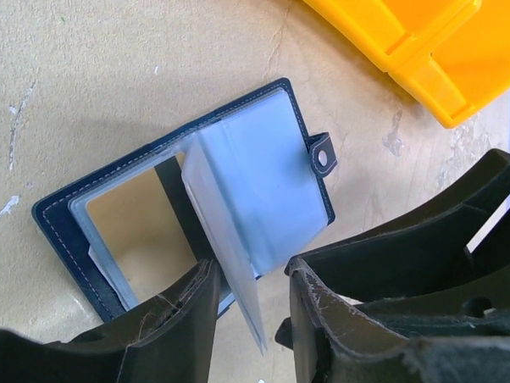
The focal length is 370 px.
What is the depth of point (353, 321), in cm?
8.3
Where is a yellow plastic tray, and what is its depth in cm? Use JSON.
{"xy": [447, 80], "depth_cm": 29.1}
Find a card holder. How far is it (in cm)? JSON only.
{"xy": [133, 215], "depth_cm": 17.2}
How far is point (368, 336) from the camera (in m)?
0.07
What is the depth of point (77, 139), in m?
0.15
